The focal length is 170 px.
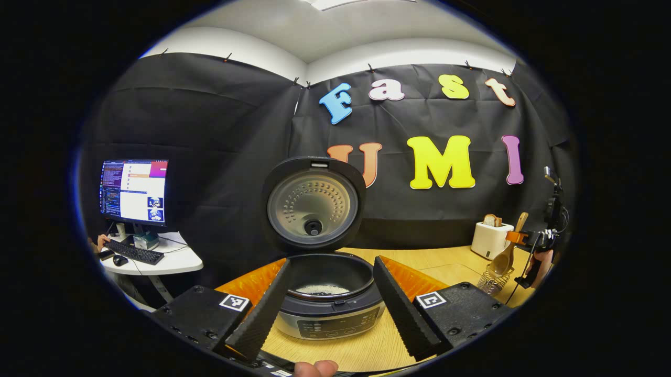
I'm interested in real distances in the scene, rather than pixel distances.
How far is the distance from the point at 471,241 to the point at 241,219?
4.033 ft

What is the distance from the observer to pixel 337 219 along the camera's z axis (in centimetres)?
36.6

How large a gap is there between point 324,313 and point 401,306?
132 millimetres

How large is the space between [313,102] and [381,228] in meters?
1.024

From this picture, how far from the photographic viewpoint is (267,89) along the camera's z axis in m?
0.853

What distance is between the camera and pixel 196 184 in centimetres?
63.6

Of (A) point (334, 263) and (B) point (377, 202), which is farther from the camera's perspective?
(B) point (377, 202)

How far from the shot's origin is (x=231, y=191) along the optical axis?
786mm

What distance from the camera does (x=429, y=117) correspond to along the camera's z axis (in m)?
0.657

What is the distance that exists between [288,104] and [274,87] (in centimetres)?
19.2

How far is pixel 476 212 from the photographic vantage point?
1.814 ft

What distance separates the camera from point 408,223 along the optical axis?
2.325ft

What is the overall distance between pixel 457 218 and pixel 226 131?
1270 mm

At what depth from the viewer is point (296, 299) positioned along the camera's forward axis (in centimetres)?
18.3

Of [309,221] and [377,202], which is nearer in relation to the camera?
[309,221]

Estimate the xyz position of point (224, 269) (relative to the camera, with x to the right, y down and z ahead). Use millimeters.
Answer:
(-633, 526, 702)

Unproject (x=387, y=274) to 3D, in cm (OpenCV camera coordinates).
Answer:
(4.0, 7.3, 10.6)

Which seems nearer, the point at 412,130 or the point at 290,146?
the point at 412,130

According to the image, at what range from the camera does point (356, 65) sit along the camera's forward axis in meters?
0.967

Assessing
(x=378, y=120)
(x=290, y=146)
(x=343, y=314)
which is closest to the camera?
(x=343, y=314)

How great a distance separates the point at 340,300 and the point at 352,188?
0.230m

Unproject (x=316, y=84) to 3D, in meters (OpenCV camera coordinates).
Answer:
(-0.133, -0.917, 1.034)

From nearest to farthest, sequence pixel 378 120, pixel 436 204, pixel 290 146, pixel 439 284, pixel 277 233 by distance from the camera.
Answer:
pixel 439 284, pixel 277 233, pixel 436 204, pixel 378 120, pixel 290 146
